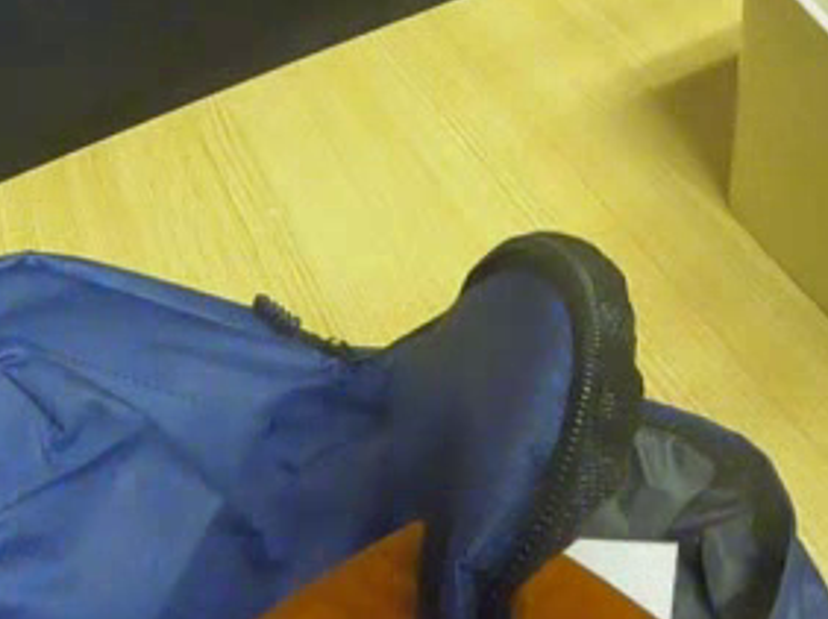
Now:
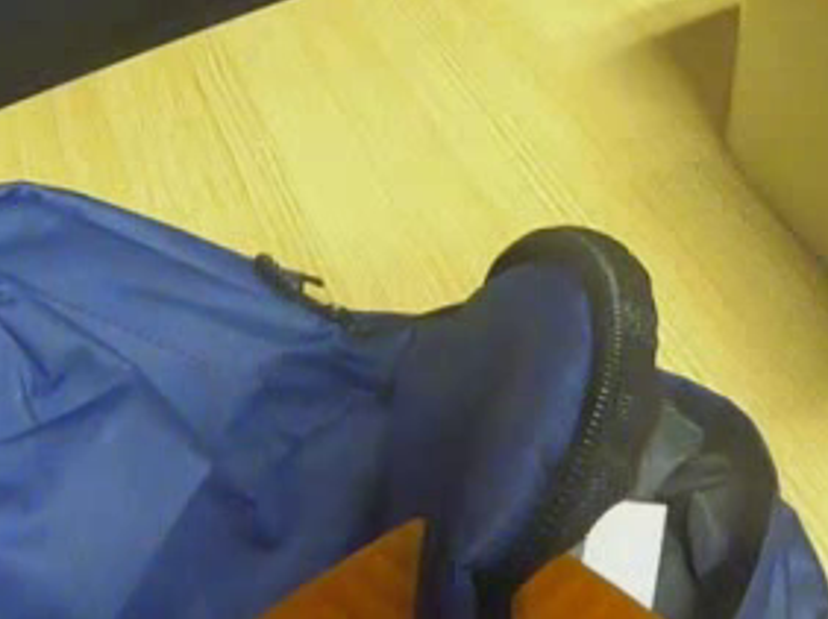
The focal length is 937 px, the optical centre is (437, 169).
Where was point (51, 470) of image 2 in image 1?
[74, 520]
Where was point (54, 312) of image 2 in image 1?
[67, 371]
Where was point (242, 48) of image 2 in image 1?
[248, 110]
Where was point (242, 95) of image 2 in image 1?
[250, 157]
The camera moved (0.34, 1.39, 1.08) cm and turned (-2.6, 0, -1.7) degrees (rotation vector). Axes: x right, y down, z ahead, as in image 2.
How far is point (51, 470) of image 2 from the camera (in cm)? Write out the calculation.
Match in image 1: (74, 520)
Lens distortion: too large to triangulate
Estimated depth ≈ 30.4 cm
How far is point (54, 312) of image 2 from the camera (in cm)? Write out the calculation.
Match in image 1: (67, 371)
Lens distortion: too large to triangulate
Estimated depth ≈ 34.6 cm
